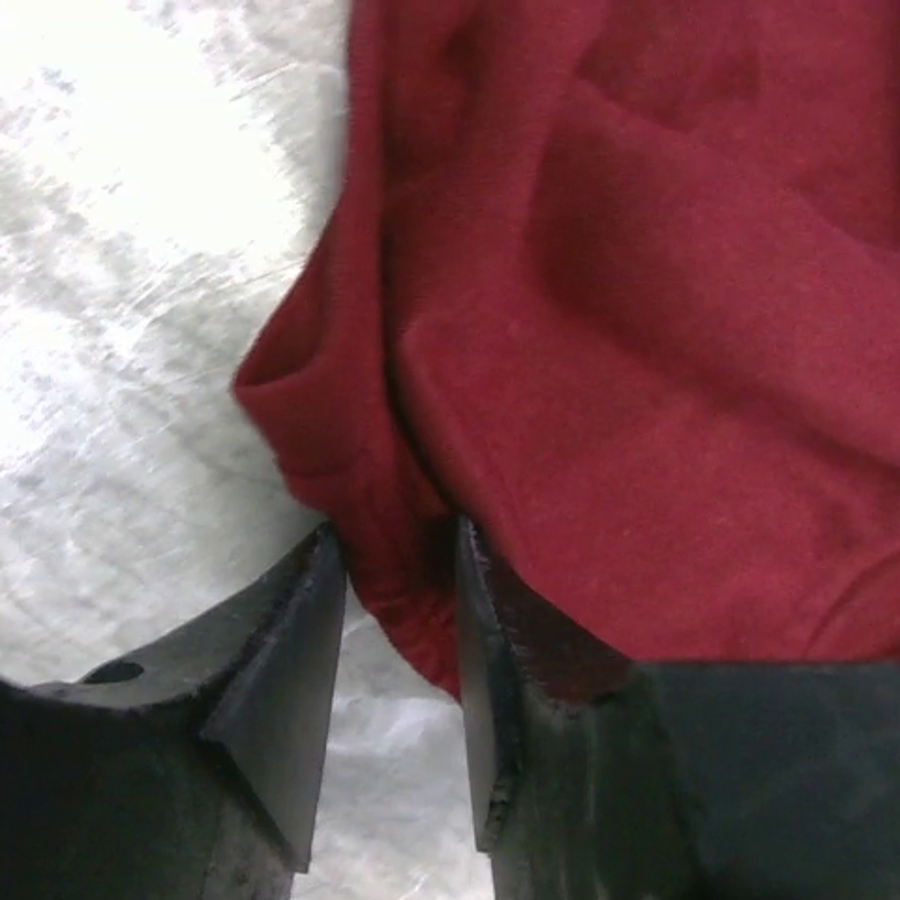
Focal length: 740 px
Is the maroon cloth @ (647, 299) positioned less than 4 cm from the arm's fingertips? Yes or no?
No
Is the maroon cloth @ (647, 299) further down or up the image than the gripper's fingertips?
Up
